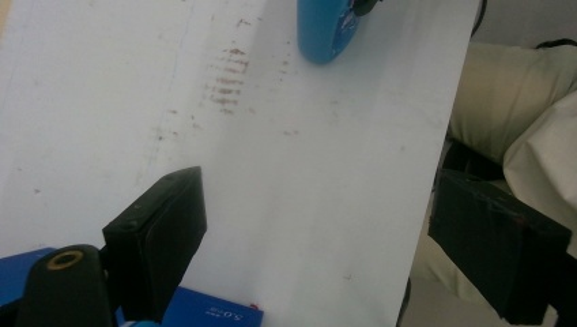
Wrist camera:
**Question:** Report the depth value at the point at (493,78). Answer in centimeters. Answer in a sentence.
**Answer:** The camera is 43.5 cm from the point at (493,78).

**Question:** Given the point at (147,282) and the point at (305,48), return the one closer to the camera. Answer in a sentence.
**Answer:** The point at (147,282) is in front.

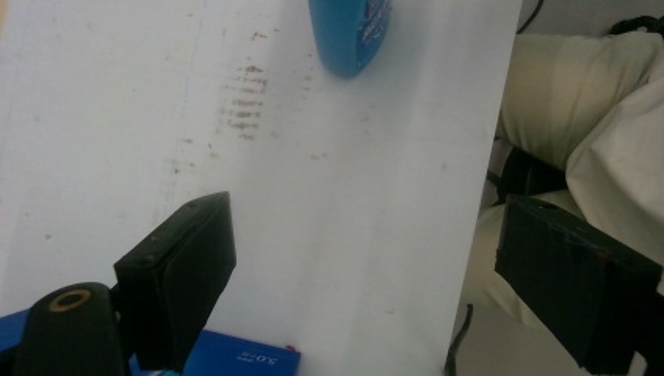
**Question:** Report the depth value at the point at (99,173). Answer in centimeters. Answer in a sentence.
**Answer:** The camera is 34.1 cm from the point at (99,173).

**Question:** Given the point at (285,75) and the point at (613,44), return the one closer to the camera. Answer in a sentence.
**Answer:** The point at (285,75) is in front.

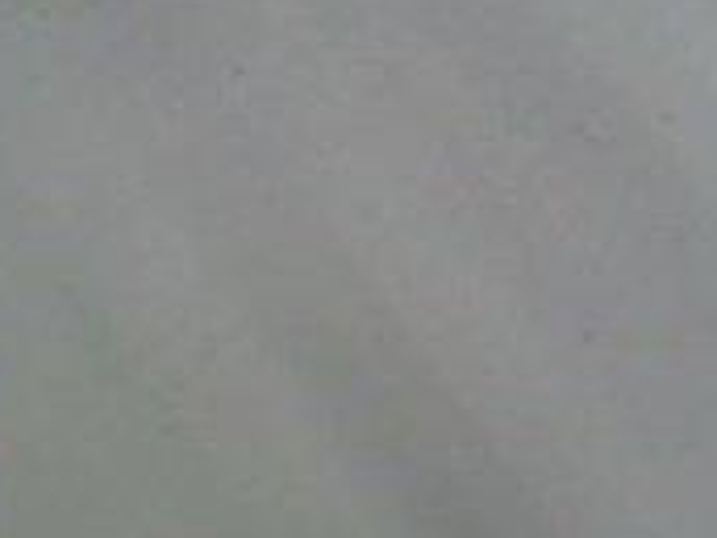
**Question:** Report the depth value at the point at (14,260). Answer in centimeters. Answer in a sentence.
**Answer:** The camera is 25.0 cm from the point at (14,260).

